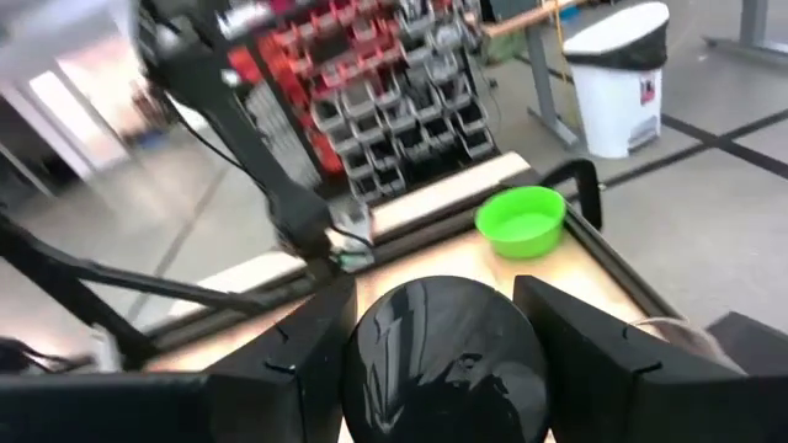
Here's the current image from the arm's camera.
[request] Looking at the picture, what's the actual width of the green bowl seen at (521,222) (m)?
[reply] roughly 0.117 m
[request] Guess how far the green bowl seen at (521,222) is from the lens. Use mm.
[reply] roughly 577 mm
